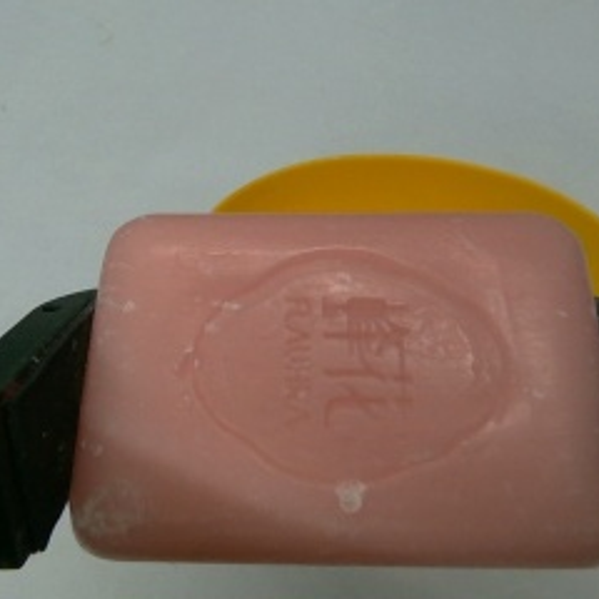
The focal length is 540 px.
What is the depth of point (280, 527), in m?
0.069
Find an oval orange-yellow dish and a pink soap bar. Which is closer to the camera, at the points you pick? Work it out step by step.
Oval orange-yellow dish: pixel (363, 180), depth ≈ 17.5 cm
Pink soap bar: pixel (348, 408), depth ≈ 7.3 cm
Depths: 7.3 < 17.5
Closer to the camera: pink soap bar
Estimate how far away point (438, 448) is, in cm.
7.1
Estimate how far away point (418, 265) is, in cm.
7.8
